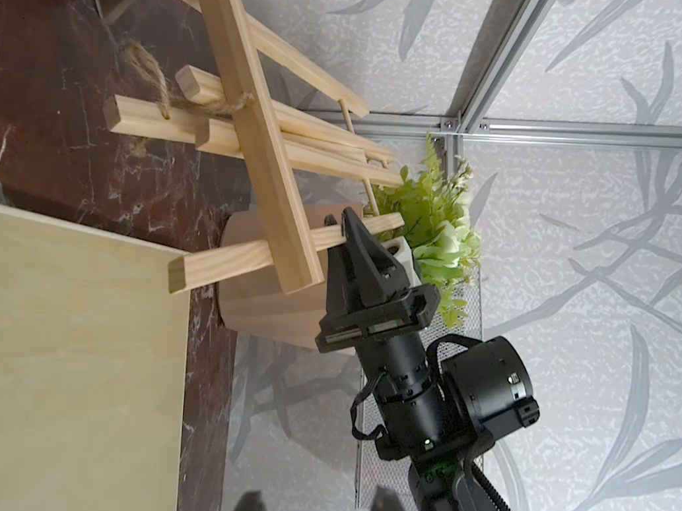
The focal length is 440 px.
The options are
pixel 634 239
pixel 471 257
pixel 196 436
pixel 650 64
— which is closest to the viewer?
pixel 196 436

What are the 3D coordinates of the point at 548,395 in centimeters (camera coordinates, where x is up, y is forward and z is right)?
(-22.4, 77.4, 35.1)

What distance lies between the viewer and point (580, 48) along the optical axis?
669mm

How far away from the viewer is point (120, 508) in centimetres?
29.3

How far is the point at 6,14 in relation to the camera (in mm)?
192

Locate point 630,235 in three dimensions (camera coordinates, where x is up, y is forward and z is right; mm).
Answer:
(35, 836, 521)

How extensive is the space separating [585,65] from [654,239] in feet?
1.106

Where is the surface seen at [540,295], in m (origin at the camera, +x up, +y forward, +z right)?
(-0.067, 0.810, 0.351)

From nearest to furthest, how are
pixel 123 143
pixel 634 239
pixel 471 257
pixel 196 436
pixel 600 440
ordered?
pixel 123 143 → pixel 196 436 → pixel 471 257 → pixel 600 440 → pixel 634 239

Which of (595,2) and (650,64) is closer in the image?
(595,2)

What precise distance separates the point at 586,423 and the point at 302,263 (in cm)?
71.2

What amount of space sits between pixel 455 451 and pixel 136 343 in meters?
0.273

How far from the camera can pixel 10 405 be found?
18.7 centimetres

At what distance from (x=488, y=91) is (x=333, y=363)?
488 millimetres

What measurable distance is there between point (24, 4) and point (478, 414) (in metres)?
0.399

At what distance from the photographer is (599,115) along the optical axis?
822 mm

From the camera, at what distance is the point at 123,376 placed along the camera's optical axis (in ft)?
0.950

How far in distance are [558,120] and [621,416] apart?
19.56 inches

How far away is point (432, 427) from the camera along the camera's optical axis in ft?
1.253

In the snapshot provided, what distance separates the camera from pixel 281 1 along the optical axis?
594 mm

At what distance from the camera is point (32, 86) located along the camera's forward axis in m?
0.211

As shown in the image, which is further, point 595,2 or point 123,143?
point 595,2

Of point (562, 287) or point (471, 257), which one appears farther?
point (562, 287)
